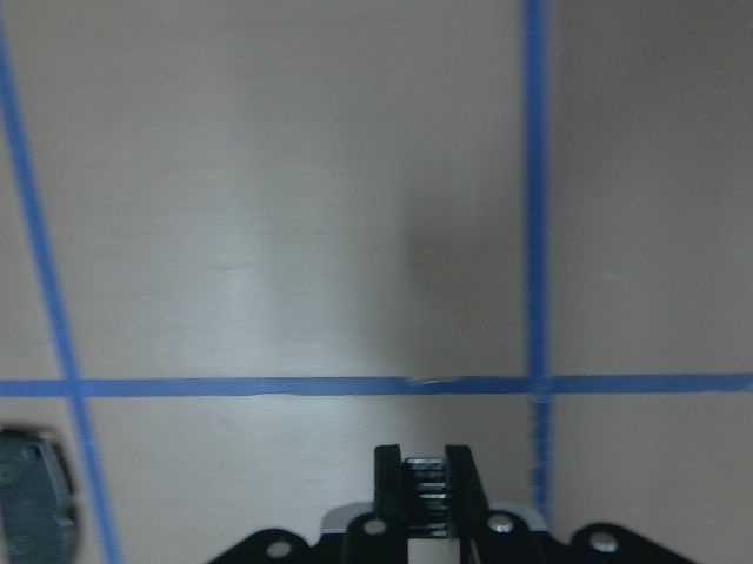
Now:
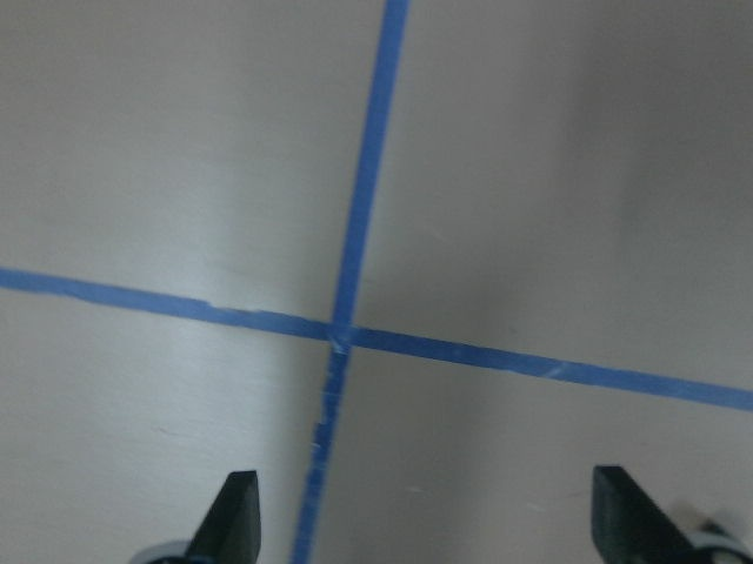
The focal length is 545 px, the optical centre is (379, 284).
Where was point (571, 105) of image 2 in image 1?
out of view
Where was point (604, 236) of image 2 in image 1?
out of view
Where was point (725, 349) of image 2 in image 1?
out of view
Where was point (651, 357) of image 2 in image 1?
out of view
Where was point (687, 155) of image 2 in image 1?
out of view
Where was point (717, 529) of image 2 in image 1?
out of view
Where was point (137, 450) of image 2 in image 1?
hidden
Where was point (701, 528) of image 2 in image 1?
out of view
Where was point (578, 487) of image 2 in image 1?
out of view
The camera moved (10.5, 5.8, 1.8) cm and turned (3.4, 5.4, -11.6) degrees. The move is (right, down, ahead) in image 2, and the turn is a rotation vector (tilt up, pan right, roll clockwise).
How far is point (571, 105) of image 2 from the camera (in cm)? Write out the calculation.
In image 1: out of view, so can't triangulate
Depth ≈ 23.6 cm
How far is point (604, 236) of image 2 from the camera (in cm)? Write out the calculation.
In image 1: out of view, so can't triangulate
Depth ≈ 24.7 cm
